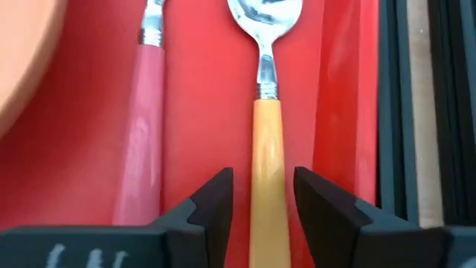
**Question:** Is the fork at column 141, row 112's pixel column index in the image lower than the spoon at column 265, row 112's? Format: JSON
**Answer:** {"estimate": "yes"}

**Question:** Which has fewer pixel columns between it and the image's left edge: the fork at column 141, row 112 or the spoon at column 265, row 112? Format: JSON
**Answer:** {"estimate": "the fork"}

